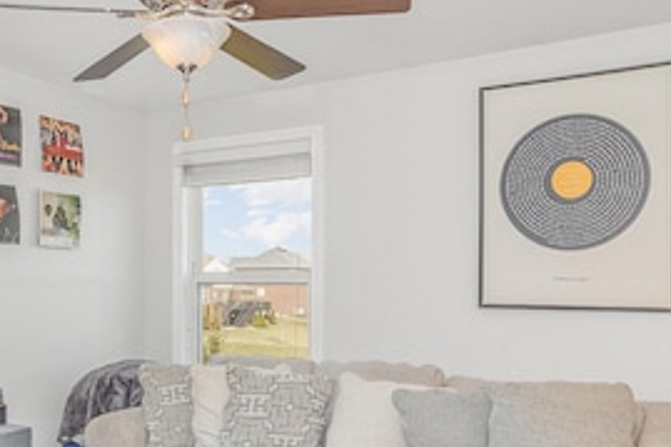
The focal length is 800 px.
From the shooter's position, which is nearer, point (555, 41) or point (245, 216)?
point (555, 41)

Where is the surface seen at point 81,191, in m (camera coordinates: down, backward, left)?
(-0.19, -4.50, 1.48)

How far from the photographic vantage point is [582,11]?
3.65 metres

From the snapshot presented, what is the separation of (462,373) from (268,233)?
1400 mm

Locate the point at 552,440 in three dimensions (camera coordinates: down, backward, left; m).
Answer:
(0.79, -2.99, -0.76)

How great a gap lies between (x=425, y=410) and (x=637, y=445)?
0.77 meters

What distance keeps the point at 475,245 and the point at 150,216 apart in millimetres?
2060

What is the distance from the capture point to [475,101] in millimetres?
4216

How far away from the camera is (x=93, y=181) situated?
461 cm

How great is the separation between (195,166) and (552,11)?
2.24m

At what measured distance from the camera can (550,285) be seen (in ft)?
13.0

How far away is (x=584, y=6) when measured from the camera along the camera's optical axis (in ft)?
11.8

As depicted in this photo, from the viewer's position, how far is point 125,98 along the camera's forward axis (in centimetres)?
474

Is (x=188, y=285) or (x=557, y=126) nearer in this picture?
(x=557, y=126)

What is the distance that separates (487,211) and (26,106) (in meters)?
2.44

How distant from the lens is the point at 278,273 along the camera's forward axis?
185 inches

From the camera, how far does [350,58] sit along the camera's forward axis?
4159 millimetres

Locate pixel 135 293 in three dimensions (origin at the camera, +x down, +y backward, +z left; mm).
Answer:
(438, -4899, 1266)

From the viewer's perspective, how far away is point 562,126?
400 cm

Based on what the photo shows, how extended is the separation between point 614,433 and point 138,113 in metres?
3.34
